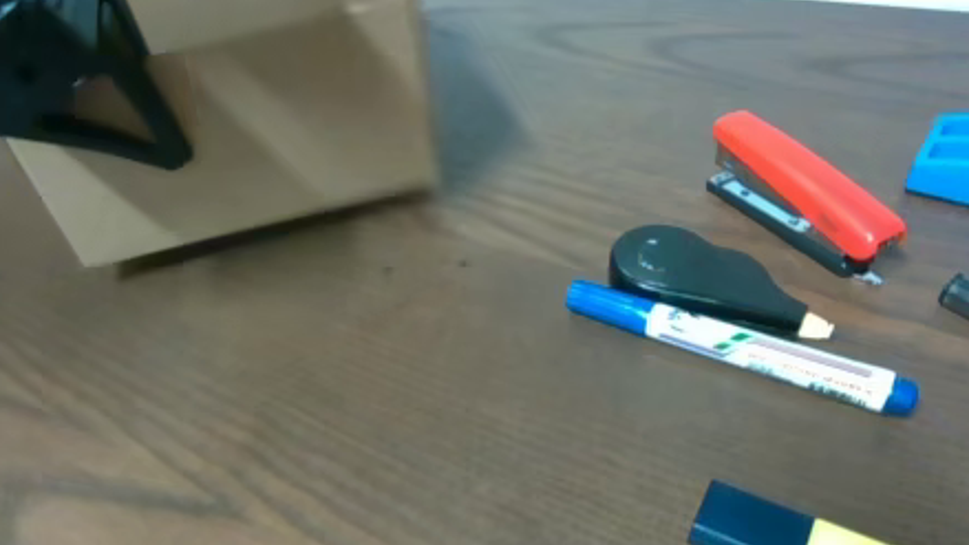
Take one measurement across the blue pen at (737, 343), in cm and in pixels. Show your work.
Physical size ≈ 13.9 cm
Endpoints: (571, 290), (917, 402)
Apparent size = sqrt((917 - 571)^2 + (402 - 290)^2) = 364 px
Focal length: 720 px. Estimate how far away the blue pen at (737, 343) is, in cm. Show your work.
Distance from the camera = focal length * physical size / apparent size = 720 * 13.9 / 364 = 27.5 cm
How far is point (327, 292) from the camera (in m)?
0.355
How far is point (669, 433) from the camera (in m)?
0.273
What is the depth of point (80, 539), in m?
0.272
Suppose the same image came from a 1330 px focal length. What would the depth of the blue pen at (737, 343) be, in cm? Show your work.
Distance from the camera = focal length * physical size / apparent size = 1330 * 13.9 / 364 = 50.8 cm
